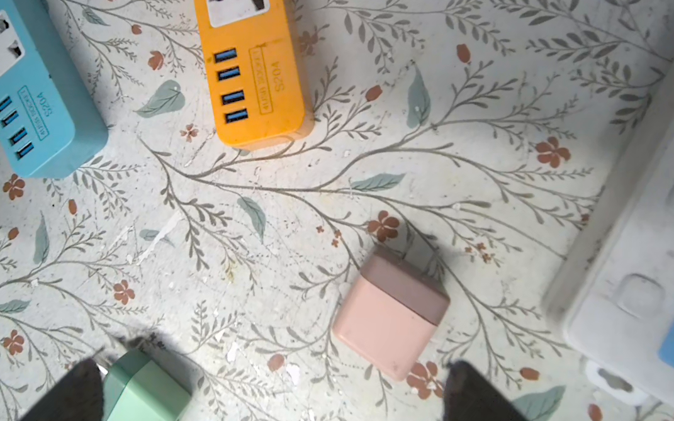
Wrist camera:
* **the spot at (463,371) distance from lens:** 10.1 centimeters
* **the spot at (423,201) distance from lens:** 23.7 centimeters
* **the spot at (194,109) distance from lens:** 24.5 centimeters
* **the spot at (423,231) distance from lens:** 23.8 centimeters
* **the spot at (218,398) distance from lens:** 25.6 centimeters
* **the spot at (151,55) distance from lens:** 24.5 centimeters
